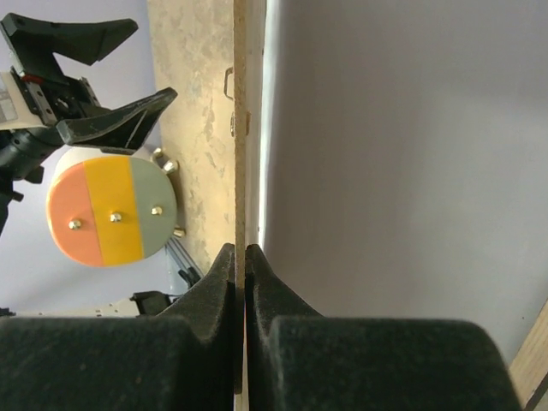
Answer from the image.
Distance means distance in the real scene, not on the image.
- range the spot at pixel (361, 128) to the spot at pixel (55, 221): 23 inches
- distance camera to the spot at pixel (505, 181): 8 inches
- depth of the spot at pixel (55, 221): 25 inches
